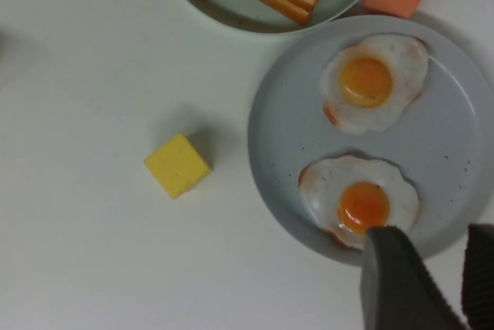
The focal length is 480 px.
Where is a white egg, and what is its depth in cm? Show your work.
Pixel: (359, 197)
Opposite edges: (309, 216), (405, 181)
Apparent span = √((405 − 309)² + (216 − 181)²) = 102 px
Real span ≈ 7.7 cm
Depth = focal length × real span / apparent span = 480 × 7.7 / 102 = 36.2 cm
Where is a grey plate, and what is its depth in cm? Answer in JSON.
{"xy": [441, 144], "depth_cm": 37.6}
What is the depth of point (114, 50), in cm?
39.3
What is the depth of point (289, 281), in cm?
37.0
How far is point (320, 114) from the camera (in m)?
0.380
